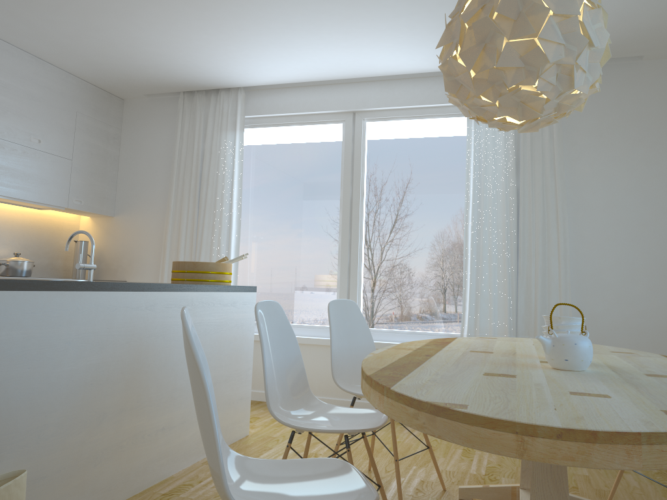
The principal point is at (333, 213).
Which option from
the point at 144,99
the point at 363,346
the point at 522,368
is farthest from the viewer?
the point at 144,99

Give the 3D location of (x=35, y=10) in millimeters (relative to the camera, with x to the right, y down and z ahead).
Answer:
(-1969, -1341, 3808)

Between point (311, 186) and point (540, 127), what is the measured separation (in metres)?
2.94

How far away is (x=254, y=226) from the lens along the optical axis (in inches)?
202

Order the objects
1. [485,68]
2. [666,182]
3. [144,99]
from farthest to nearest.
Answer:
[144,99], [666,182], [485,68]

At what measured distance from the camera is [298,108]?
16.6 feet

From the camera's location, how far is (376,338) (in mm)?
4637

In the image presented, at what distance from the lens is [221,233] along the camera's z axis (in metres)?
5.00

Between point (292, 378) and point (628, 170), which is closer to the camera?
point (292, 378)

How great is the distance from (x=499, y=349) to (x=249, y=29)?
2723 mm

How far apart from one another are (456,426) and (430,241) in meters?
3.53

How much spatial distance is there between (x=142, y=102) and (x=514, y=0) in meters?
4.35

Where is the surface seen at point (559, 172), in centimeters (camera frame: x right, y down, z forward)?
(167, -31, 426)

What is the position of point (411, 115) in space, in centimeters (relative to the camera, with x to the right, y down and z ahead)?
(65, -82, 479)

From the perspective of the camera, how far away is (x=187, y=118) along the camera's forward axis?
5.33 m

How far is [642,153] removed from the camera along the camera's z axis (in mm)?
4176

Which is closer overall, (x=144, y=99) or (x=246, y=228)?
(x=246, y=228)

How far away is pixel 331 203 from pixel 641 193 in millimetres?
2370

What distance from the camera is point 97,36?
13.7 feet

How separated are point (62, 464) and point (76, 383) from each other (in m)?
0.30

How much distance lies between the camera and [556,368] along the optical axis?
1842 millimetres

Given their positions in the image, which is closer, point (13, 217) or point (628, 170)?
point (628, 170)

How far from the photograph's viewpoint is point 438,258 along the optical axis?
461 centimetres
